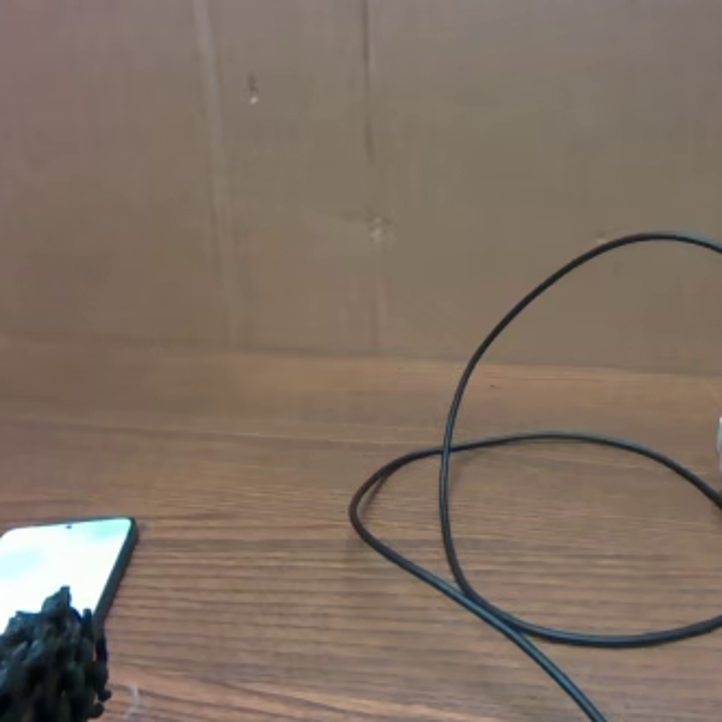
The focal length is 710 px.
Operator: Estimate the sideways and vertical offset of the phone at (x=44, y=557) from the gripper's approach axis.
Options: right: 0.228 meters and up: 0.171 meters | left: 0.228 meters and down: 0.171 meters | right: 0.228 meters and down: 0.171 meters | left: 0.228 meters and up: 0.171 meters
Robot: left: 0.228 meters and down: 0.171 meters
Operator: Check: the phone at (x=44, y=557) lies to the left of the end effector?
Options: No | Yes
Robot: Yes
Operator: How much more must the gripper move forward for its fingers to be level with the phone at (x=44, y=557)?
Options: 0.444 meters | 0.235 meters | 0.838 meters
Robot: 0.235 meters
